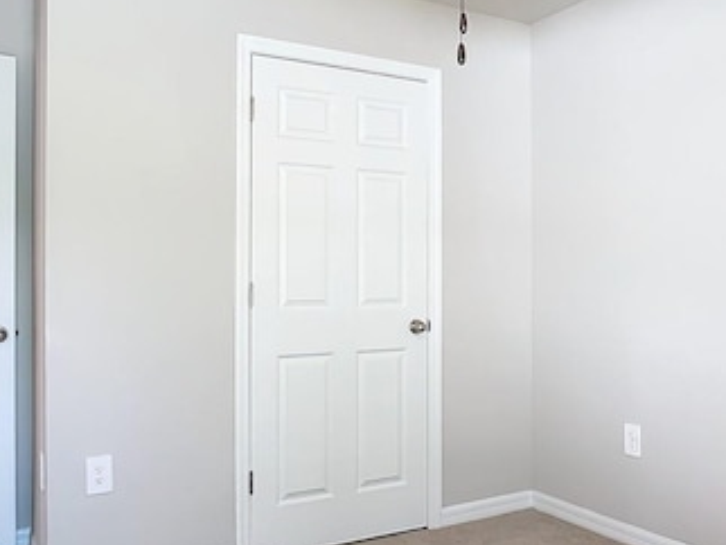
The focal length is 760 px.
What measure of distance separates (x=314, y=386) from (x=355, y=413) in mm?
224

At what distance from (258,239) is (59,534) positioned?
1.26 meters

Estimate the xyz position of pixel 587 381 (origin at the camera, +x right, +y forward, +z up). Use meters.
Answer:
(1.02, 3.35, -0.50)

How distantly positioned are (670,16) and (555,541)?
2223 millimetres

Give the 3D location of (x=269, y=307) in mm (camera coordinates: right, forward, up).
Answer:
(-364, 3181, -141)

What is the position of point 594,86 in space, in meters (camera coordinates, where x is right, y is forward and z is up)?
(1.04, 3.32, 0.84)

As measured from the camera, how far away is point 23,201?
3.43m

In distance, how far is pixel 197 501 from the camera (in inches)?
119

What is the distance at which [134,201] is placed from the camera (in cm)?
294

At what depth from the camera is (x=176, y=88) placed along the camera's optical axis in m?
3.01

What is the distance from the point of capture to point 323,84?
3.28 m

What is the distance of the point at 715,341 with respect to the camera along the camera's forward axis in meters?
2.72

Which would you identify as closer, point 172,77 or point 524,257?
point 172,77

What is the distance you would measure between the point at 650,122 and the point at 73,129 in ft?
7.20

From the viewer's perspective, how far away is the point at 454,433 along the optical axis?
139 inches

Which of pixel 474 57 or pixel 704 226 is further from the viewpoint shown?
pixel 474 57

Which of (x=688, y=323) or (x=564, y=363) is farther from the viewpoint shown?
(x=564, y=363)

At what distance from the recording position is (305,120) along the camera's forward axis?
10.7 feet

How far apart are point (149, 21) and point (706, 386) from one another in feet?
8.19

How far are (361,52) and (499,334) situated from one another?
1449mm

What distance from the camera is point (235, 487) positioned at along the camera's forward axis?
3.08 metres
